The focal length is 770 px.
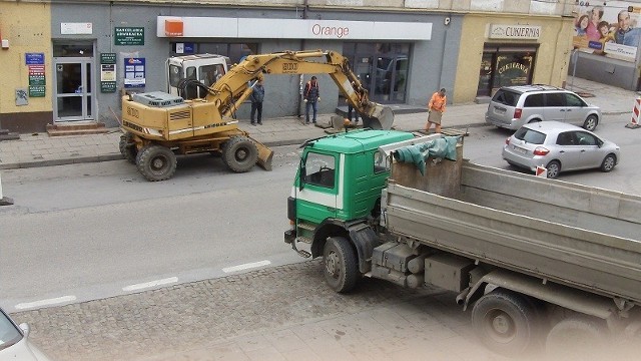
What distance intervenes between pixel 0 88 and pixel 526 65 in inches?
781

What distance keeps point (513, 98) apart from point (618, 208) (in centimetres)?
1361

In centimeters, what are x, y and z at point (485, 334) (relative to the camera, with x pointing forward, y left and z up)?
(1019, -217, -203)

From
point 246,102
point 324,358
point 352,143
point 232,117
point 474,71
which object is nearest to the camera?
point 324,358

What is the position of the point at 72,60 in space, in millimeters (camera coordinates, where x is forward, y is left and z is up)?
(21797, 6996, 3378)

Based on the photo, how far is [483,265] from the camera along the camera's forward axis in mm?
10359

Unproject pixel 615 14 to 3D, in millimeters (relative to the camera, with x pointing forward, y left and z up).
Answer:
(34156, -13044, 7330)

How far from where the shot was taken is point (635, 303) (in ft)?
29.0

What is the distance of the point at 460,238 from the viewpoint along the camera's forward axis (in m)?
10.1

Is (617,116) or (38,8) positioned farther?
(617,116)

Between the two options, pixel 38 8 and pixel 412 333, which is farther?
pixel 38 8

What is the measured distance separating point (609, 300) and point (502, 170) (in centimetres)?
324

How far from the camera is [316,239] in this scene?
1220 centimetres

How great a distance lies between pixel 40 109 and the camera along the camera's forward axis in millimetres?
21516

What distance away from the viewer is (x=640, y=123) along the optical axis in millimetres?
26359

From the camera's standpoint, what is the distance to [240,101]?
18.9 m

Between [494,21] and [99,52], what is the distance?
14.7m

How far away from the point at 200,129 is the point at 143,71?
5522mm

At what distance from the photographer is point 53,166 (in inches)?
752

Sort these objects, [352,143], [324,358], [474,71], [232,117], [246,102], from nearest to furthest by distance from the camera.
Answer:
1. [324,358]
2. [352,143]
3. [232,117]
4. [246,102]
5. [474,71]

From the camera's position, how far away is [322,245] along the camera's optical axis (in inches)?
486

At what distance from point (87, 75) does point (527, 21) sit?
55.0 ft

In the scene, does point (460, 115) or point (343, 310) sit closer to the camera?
point (343, 310)
